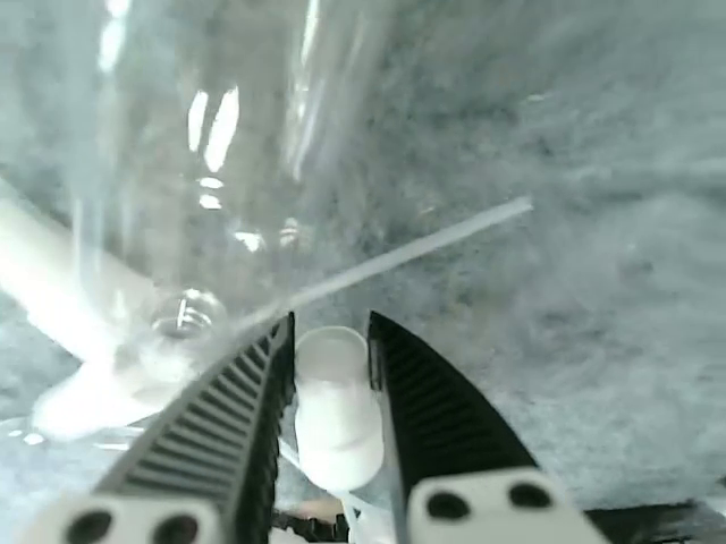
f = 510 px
The photo places the surface at 250,54 at a depth of 0.108 m.
From the viewpoint of this photo, the surface at 175,351 is 0.154 m away.
Taking the surface at 438,516 as the reference, the surface at 312,180 is farther away by 0.050 m.
The camera's distance to the surface at 572,444 comes out to 0.188 m.
The z-distance from the camera to the surface at 560,51 is 0.108 m.
distance from the surface at 250,54 to the surface at 438,516 is roughly 0.094 m
From the surface at 312,180 to the surface at 572,444 it is 0.139 m.
